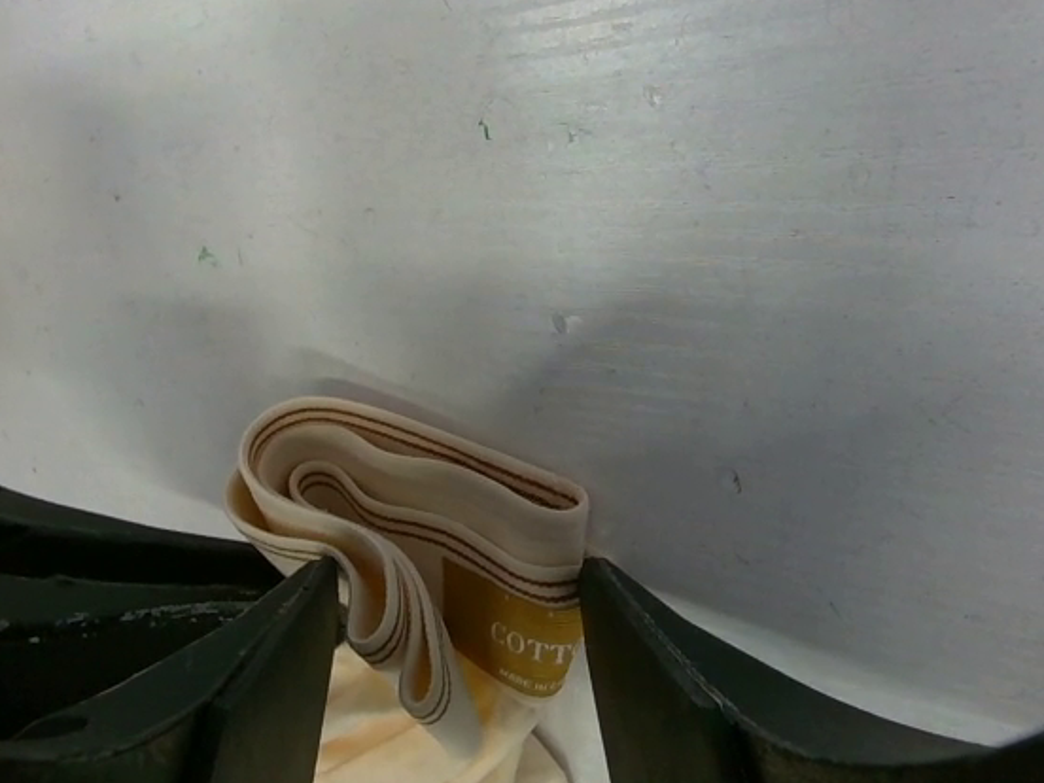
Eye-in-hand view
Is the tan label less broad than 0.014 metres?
Nope.
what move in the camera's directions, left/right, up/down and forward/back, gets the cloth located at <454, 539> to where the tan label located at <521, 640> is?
0.014 metres right, then 0.021 metres down, then 0.002 metres forward.
